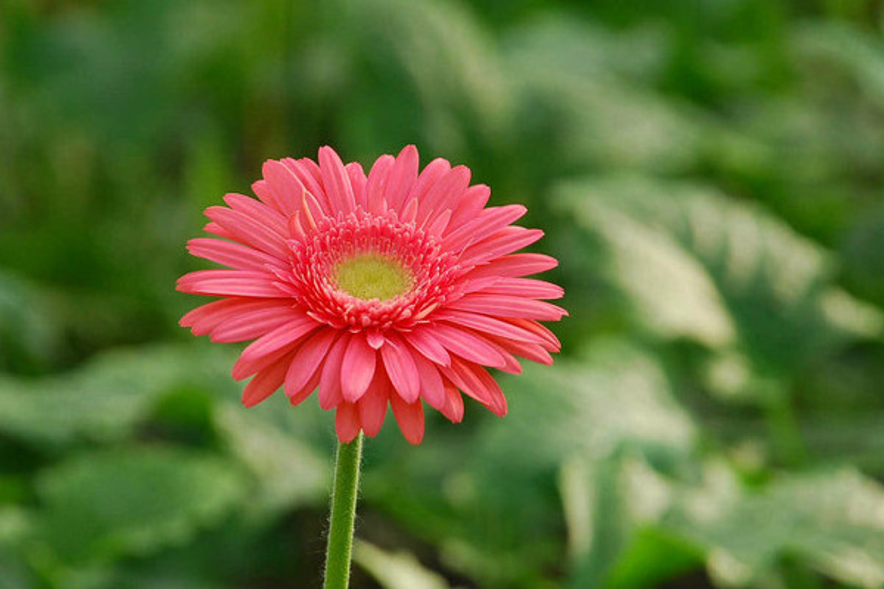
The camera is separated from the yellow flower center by 459 millimeters.
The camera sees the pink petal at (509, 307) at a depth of 422 millimeters.
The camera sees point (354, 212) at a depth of 451 millimeters.
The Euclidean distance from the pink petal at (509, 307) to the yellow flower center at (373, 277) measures 51 millimeters.
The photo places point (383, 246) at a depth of 455 millimeters.
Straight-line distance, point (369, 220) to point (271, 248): 29 millimeters.
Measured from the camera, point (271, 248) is 440 millimeters away.
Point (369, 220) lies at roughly 451 millimeters from the camera.
